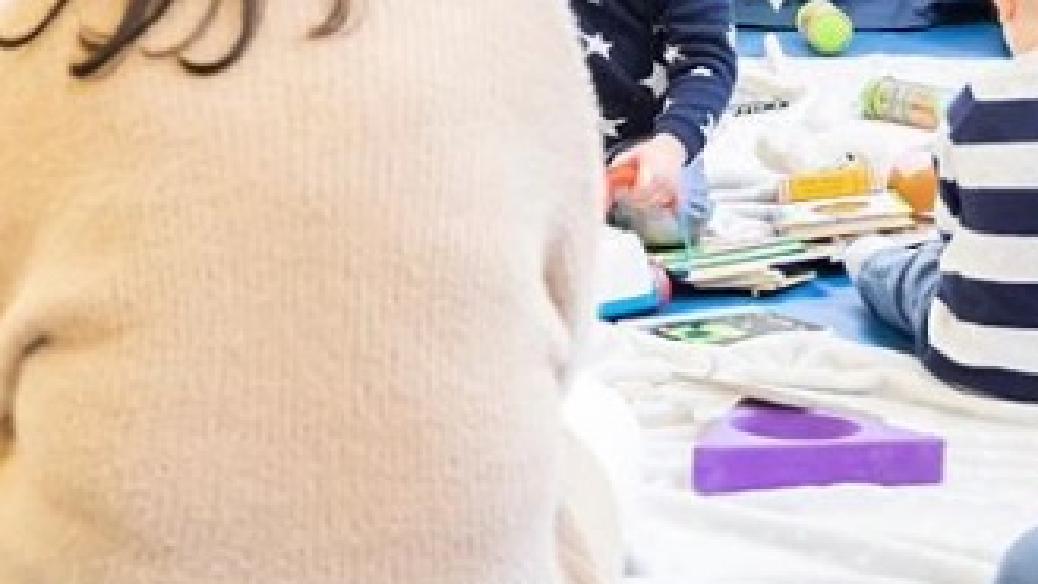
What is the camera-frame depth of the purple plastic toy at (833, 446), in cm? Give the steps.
Edges: (692, 453), (943, 440)
Physical size across the line of sight ≈ 20.2 cm
Size in pixels = sqrt((943 - 692)^2 + (453 - 440)^2) = 251 px
Focal length ≈ 3130 px
Distance from the camera = focal length * physical size / size in pixels = 3130 * 20.2 / 251 = 251.9 cm
